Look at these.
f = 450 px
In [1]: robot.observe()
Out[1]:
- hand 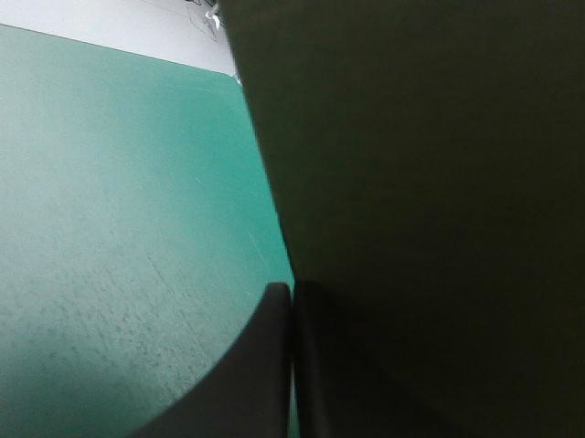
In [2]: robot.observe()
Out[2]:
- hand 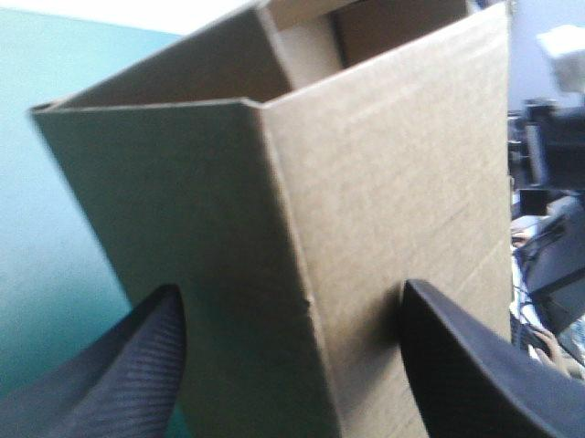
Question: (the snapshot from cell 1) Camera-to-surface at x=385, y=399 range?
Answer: The range from the camera to the surface at x=385, y=399 is 2.6 in.

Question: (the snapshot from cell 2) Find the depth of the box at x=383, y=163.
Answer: From the look of it, the box at x=383, y=163 is 4.2 in from the camera.

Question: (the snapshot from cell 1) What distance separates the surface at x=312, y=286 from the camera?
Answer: The camera is separated from the surface at x=312, y=286 by 4.2 in.

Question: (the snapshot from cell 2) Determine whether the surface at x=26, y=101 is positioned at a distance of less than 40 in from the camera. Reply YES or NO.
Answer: YES.

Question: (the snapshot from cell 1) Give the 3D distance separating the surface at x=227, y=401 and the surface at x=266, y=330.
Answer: A straight line from the surface at x=227, y=401 to the surface at x=266, y=330 would be 0.9 in long.

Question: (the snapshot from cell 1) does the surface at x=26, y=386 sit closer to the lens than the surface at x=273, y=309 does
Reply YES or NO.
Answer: NO.

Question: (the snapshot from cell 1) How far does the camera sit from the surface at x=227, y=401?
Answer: The estimated depth of the surface at x=227, y=401 from the camera is 2.6 in.

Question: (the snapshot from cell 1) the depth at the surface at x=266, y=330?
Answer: The estimated depth of the surface at x=266, y=330 from the camera is 3.5 in.

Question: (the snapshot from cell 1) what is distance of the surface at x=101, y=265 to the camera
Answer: The surface at x=101, y=265 has a depth from the camera of 14.2 in.

